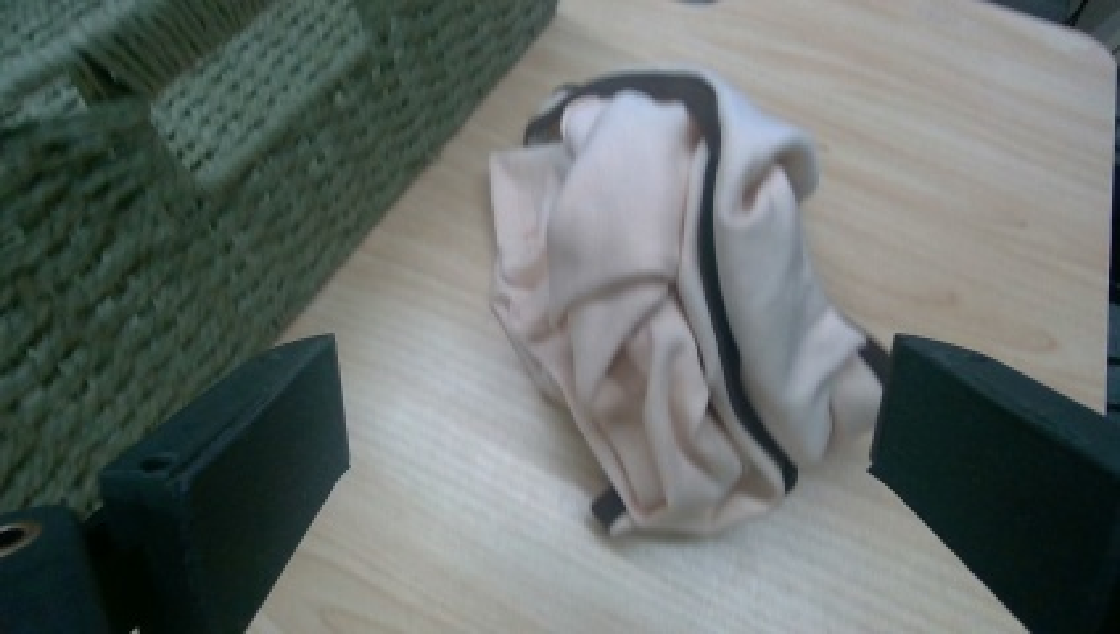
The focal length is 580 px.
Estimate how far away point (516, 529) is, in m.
0.196
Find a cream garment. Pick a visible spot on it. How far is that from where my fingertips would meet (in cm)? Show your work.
Where the fingertips would meet: at (604, 350), depth ≈ 11.2 cm
Cream garment: at (677, 331), depth ≈ 15.4 cm
Forward = object depth - fingertip depth = 15.4 - 11.2 = 4.2 cm
Right of the fingertips ≈ 2.3 cm
Down from the fingertips ≈ -0.2 cm
Straight-line distance = √(forward² + right² + down²) = √(4.2² + 2.3² + (-0.2)²) = 4.8 cm
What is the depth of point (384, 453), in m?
0.204
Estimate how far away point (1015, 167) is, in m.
0.293
